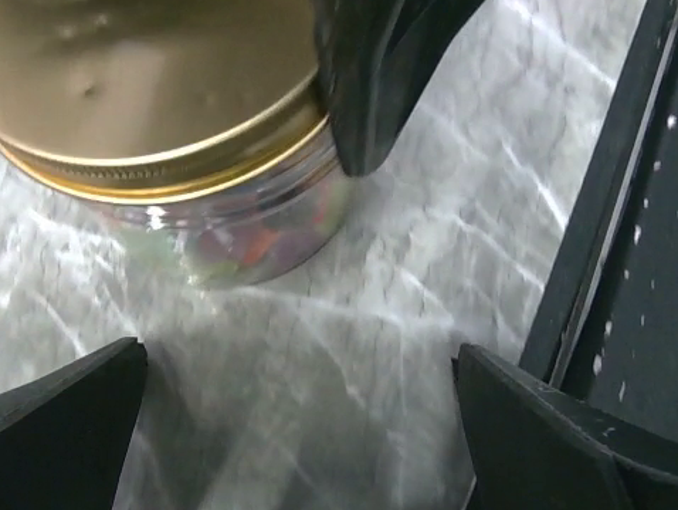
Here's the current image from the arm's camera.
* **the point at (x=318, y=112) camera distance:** 3.8 inches
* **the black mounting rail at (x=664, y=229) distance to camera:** 6.6 inches
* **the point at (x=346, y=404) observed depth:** 5.9 inches
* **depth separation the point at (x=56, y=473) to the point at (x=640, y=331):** 2.4 inches
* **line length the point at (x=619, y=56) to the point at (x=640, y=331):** 3.7 inches
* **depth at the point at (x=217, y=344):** 6.0 inches
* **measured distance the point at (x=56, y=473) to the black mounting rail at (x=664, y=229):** 6.7 inches
